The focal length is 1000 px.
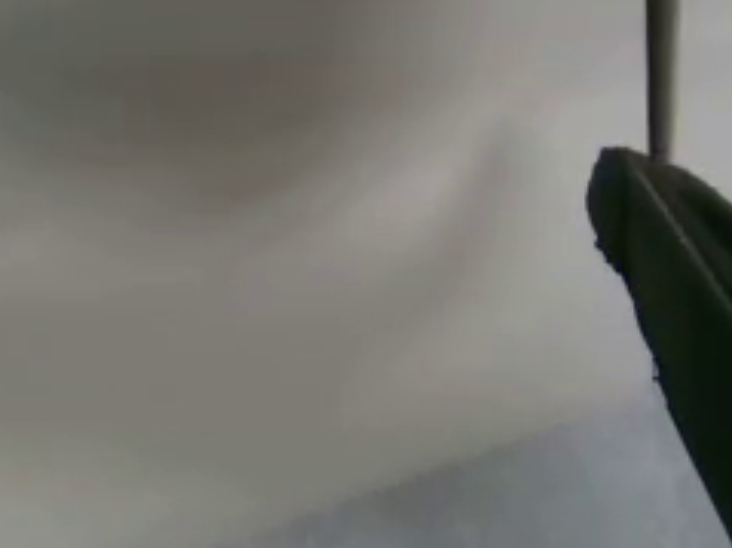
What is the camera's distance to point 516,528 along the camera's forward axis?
595 millimetres

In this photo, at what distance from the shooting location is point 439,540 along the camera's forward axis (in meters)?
0.604

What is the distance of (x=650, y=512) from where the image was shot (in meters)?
0.582

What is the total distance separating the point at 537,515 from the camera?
594mm

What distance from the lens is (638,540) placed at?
58.0cm

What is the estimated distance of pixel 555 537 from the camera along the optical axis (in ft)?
1.935
